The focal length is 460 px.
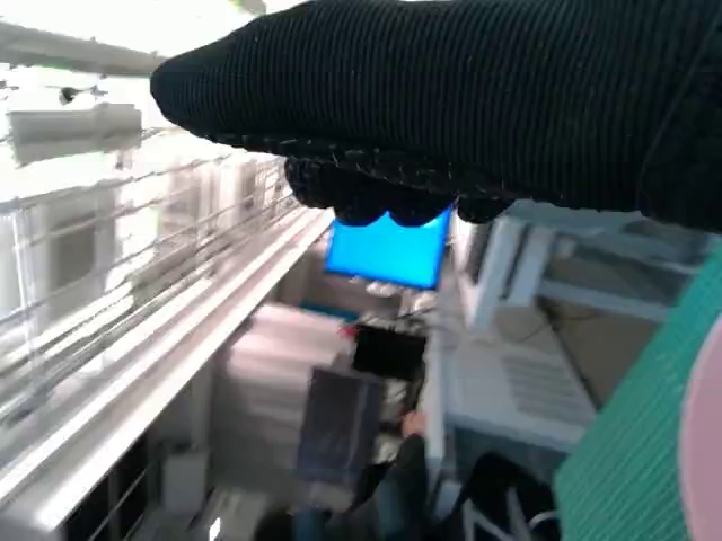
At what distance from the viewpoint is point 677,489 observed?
328mm

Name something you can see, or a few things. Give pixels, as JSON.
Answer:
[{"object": "person", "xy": [389, 484]}, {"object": "glove", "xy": [452, 103]}, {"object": "blue screen", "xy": [389, 248]}]
